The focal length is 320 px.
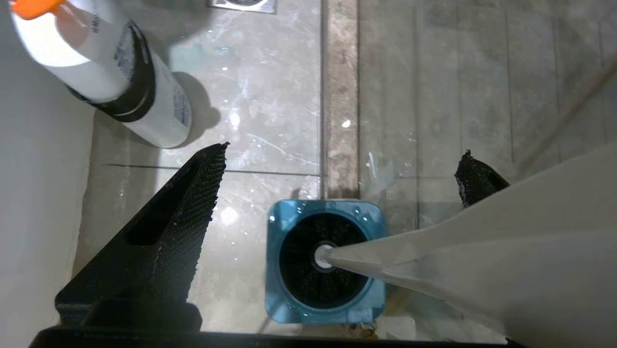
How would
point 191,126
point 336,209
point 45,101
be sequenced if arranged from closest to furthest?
1. point 336,209
2. point 45,101
3. point 191,126

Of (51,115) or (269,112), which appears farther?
(269,112)

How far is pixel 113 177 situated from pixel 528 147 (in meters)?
0.586

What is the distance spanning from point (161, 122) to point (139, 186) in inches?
4.84

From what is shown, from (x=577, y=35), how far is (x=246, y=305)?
2.146 ft

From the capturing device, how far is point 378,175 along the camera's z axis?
16.22 inches

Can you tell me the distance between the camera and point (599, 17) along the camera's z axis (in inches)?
20.23

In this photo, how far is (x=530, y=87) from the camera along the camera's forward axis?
0.479 meters

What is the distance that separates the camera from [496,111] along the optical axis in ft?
1.533

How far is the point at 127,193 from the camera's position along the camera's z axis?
412mm

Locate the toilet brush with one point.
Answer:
(320, 257)

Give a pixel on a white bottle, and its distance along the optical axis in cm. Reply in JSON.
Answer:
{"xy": [112, 71], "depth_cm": 23.3}

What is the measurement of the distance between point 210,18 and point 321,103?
7.92 inches

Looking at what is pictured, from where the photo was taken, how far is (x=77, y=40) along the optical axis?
20.2 cm

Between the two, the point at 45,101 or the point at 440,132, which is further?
the point at 440,132

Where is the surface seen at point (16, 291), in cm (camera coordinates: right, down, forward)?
(-30.1, 12.1, 32.6)

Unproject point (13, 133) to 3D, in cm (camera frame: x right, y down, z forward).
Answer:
(-28.6, -3.9, 30.7)

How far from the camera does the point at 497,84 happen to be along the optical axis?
471mm

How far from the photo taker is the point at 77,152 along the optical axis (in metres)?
0.391
